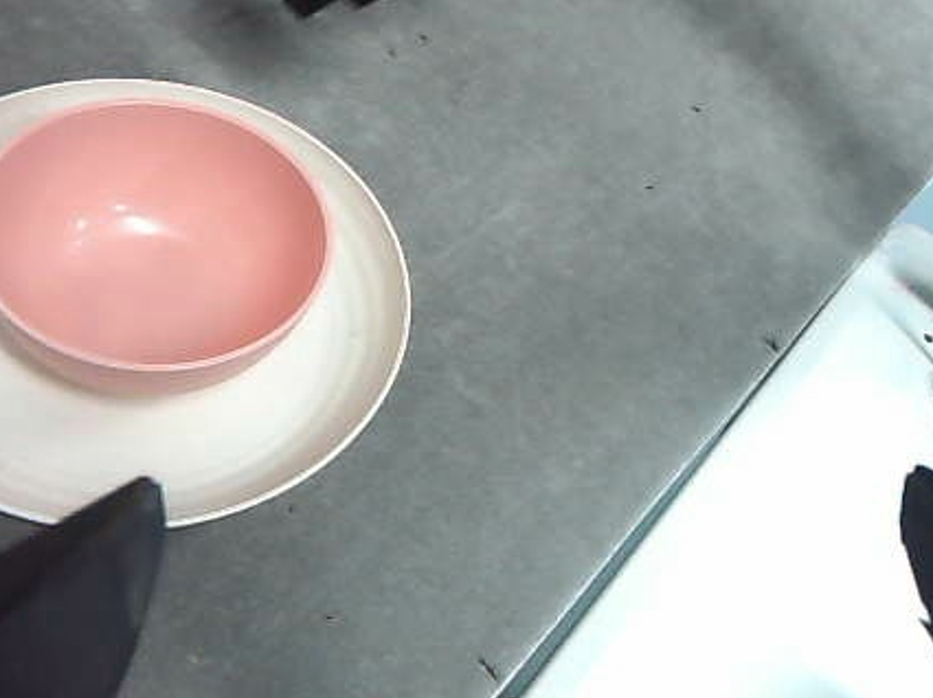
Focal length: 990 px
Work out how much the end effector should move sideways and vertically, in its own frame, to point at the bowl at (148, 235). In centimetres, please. left: 16.1 cm; down: 6.4 cm
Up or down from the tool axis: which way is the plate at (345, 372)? down
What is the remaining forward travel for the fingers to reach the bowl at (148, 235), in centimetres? approx. 28.4 cm
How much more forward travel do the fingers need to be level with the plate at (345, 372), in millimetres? approx. 255 mm
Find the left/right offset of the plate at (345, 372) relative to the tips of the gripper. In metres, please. left: 0.078 m
